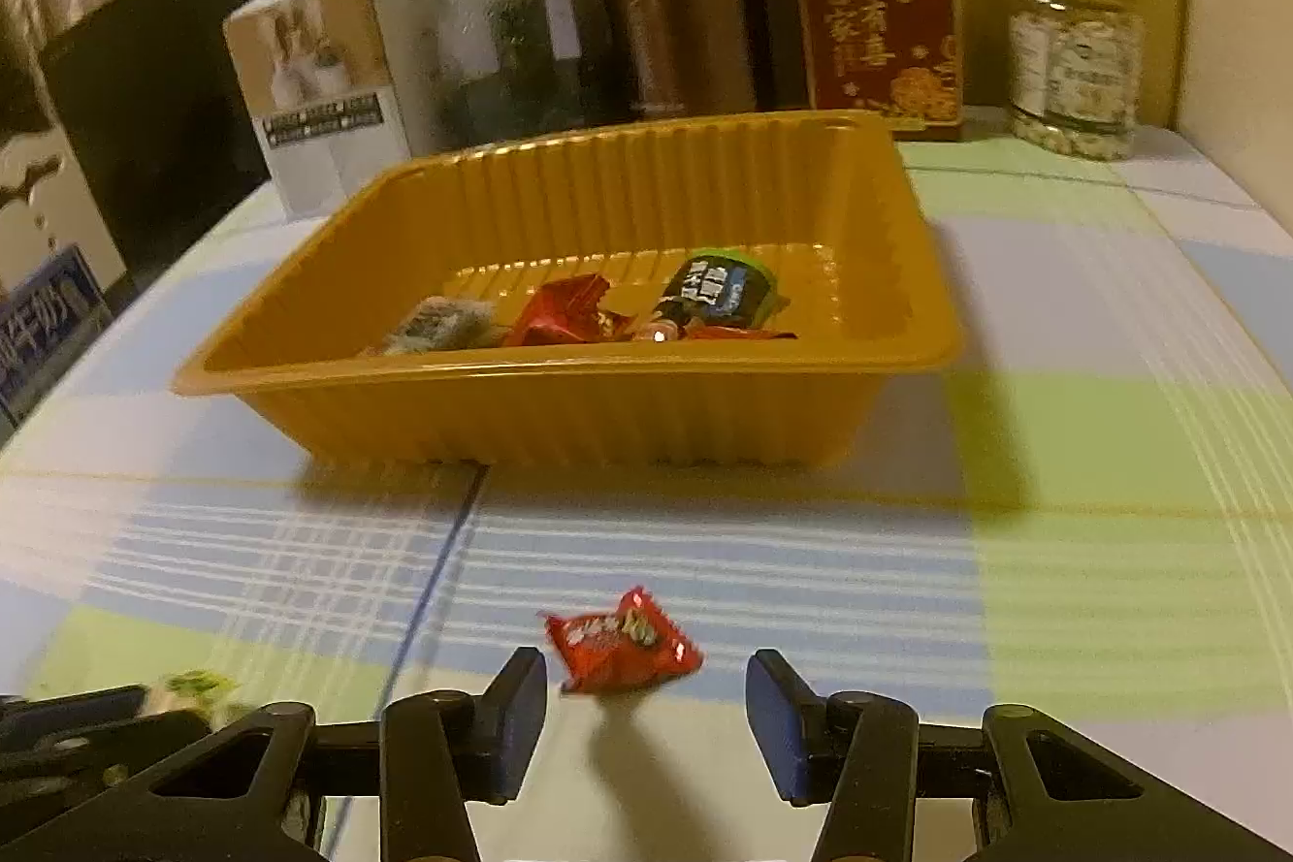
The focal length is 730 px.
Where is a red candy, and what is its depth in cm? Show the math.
Pixel: (621, 643)
Edge pixels: (561, 664), (678, 626)
Size in pixels = √((678 - 561)² + (664 - 626)²) = 123 px
True size ≈ 3.4 cm
Depth = focal length × true size / size in pixels = 730 × 3.4 / 123 = 20.2 cm
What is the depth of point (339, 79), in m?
0.413
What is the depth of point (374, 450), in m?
0.266
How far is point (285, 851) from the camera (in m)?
0.056
